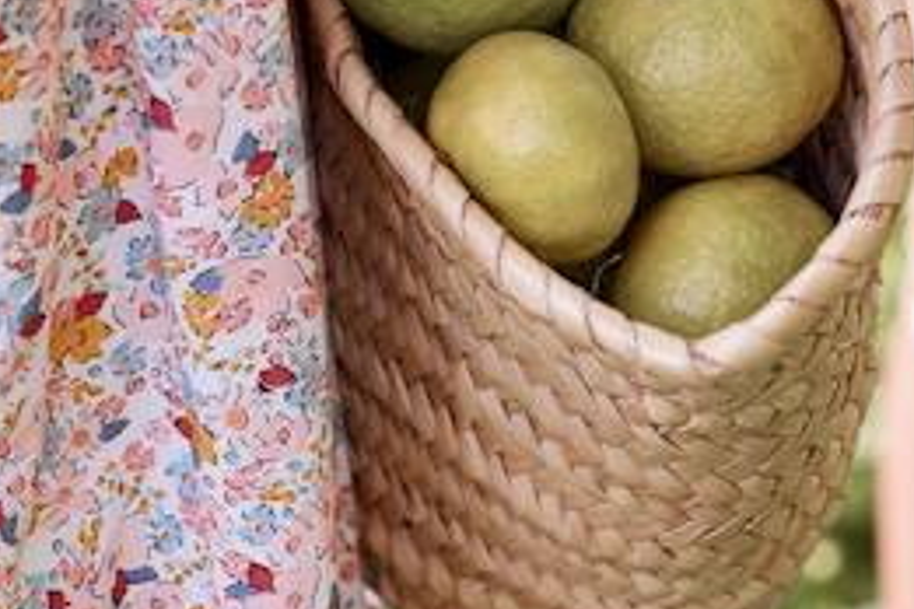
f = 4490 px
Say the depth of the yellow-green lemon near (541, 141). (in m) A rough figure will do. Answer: 0.99
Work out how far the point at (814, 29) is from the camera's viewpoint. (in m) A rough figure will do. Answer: 1.01
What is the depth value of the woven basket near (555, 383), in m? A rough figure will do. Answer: 1.00
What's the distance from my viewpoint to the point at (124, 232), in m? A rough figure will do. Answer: 1.03
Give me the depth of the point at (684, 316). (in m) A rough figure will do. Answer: 0.99
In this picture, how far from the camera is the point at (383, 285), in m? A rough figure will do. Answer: 1.06
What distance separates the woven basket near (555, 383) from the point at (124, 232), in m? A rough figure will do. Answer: 0.11
